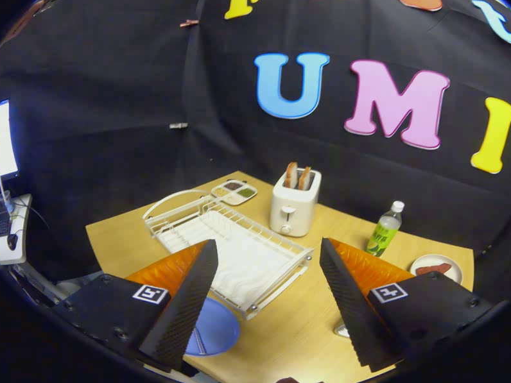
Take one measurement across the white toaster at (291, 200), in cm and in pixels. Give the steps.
Real size ≈ 11.7 cm
Edge pixels: (272, 197), (314, 205)
Apparent size = √((314 - 272)² + (205 - 197)²) = 43 px
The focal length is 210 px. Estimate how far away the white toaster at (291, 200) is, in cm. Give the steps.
Depth = focal length × real size / apparent size = 210 × 11.7 / 43 = 57.1 cm
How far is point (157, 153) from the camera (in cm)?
100.3
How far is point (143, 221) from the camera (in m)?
0.574
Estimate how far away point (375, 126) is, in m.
0.649
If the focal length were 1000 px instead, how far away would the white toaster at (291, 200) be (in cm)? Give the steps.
Depth = focal length × real size / apparent size = 1000 × 11.7 / 43 = 272.1 cm
